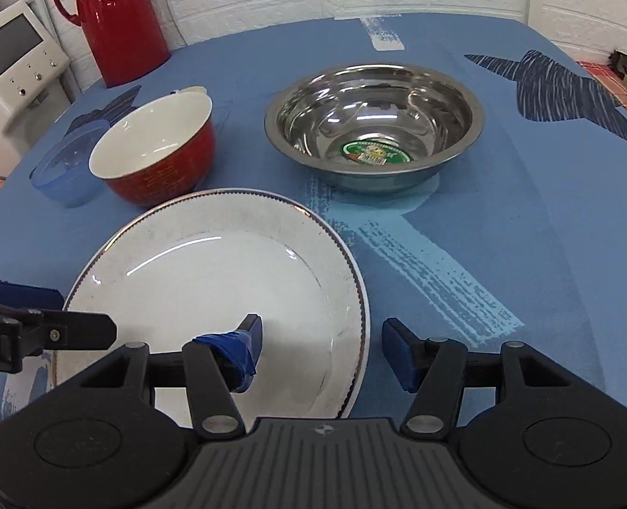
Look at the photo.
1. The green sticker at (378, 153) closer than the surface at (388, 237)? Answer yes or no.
no
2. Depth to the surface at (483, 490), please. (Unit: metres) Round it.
0.04
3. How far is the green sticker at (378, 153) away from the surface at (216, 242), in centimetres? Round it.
13
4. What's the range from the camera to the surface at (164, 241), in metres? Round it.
0.21
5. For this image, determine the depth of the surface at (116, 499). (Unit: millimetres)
36
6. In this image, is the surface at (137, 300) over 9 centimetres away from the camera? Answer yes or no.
yes
